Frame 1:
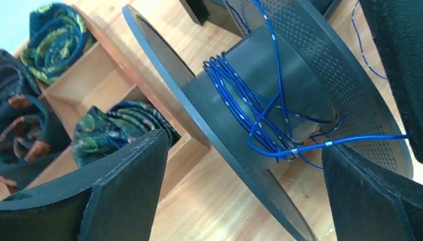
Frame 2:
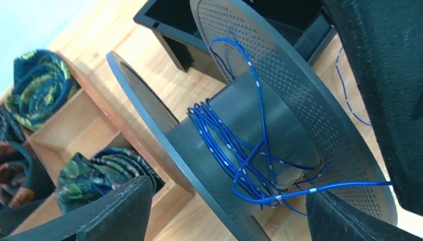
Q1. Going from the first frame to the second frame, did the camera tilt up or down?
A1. Up

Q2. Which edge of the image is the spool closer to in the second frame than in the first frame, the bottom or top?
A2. Bottom

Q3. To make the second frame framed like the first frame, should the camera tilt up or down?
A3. Down

